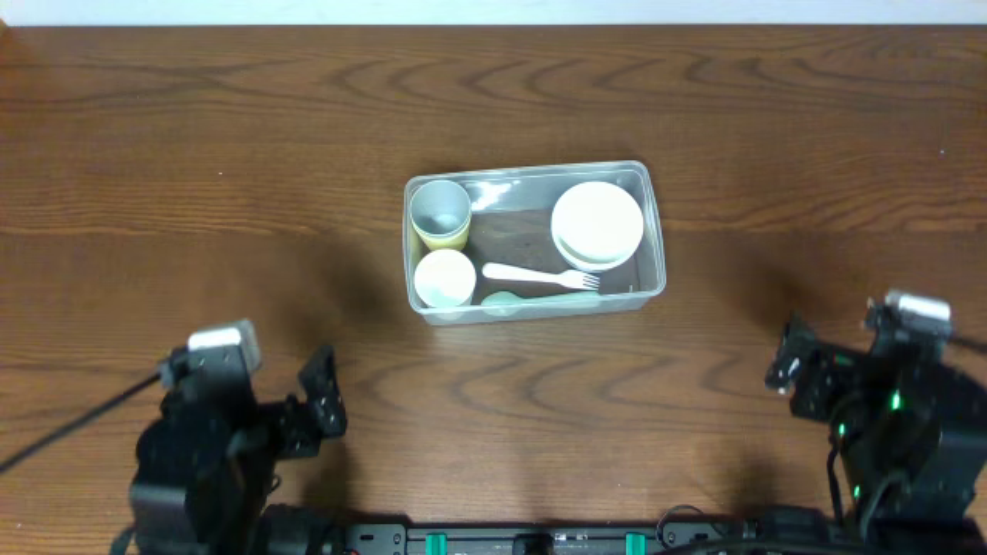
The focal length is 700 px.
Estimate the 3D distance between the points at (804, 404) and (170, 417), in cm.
49.6
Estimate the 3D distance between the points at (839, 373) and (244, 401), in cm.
48.1
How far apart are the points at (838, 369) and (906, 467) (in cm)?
11.3
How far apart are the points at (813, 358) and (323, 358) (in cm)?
41.2
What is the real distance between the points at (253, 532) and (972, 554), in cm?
47.4
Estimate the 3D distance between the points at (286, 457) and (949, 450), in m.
0.475
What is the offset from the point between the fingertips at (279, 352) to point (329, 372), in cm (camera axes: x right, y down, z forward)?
5.0, 1.5, -2.3
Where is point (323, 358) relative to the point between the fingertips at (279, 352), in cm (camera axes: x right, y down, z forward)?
5.2, -0.1, -5.4
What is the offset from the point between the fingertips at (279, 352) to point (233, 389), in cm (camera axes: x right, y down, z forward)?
-1.2, 2.1, -8.0
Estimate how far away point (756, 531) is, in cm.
70.3
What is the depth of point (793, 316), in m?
0.648
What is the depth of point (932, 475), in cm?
45.5
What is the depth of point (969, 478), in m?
0.453
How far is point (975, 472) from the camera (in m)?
0.450
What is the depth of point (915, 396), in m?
0.460
